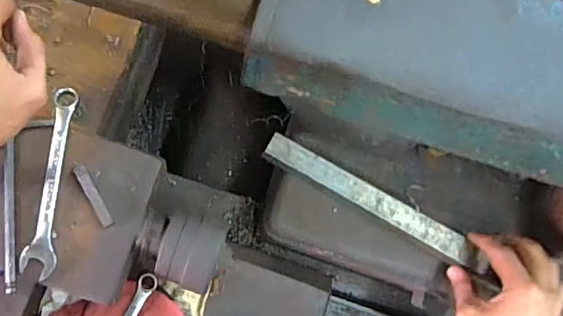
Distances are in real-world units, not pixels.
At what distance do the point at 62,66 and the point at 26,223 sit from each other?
0.20 meters

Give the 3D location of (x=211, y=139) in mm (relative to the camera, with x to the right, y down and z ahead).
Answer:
(-101, -25, 747)

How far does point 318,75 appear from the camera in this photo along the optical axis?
0.43 meters

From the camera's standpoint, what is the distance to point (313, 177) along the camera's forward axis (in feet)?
1.82

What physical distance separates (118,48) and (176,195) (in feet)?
0.58

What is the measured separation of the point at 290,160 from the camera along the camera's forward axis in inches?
21.90

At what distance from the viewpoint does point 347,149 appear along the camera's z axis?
0.59 m

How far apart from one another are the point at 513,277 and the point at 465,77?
19.7 cm

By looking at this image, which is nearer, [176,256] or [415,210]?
[176,256]

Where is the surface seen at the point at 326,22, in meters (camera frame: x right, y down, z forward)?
(0.030, -0.099, 0.415)

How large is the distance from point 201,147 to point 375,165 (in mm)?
267

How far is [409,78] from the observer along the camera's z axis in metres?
0.41

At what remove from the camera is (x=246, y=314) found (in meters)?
0.57

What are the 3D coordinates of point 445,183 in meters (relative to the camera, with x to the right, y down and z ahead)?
(0.165, 0.028, 0.600)

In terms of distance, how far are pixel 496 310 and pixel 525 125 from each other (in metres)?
0.17

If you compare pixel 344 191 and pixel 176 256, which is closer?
pixel 176 256

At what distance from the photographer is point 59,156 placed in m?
0.44

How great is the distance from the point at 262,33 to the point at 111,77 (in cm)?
23.4

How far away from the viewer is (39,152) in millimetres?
444

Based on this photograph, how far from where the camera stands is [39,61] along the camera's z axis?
0.33m
